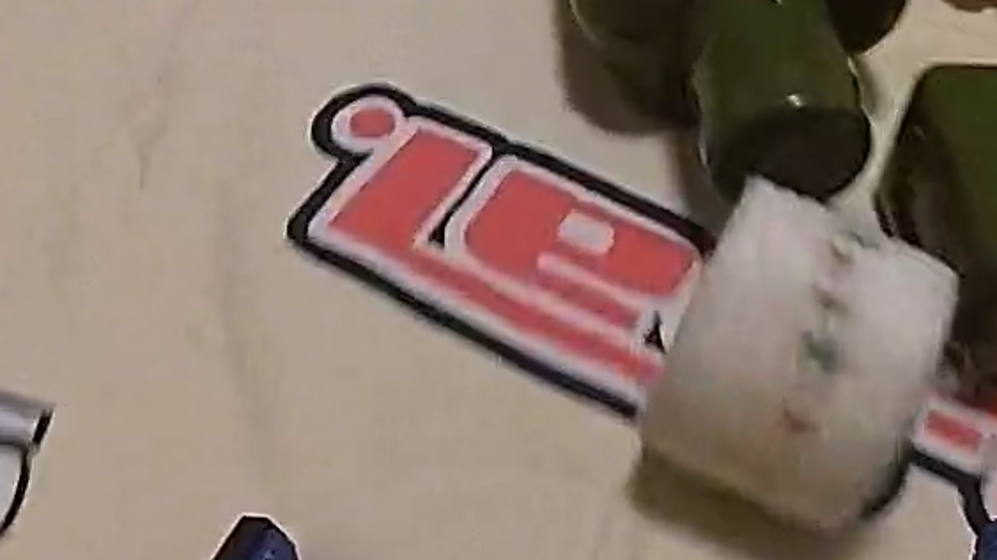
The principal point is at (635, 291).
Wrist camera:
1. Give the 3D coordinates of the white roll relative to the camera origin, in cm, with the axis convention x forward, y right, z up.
(11.2, 1.6, -1.1)
